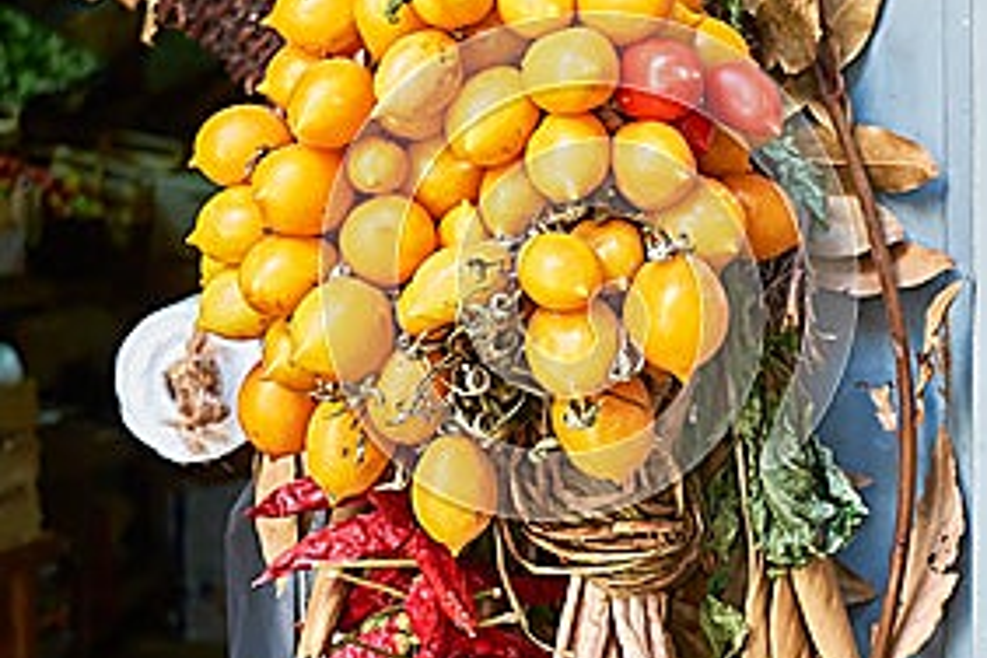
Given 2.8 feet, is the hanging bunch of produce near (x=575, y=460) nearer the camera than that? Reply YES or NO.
NO
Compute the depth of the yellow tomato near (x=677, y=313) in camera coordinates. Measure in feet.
3.9 feet
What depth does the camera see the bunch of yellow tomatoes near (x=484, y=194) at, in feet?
3.9 feet
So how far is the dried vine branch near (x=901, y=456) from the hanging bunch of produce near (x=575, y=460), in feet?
0.5 feet
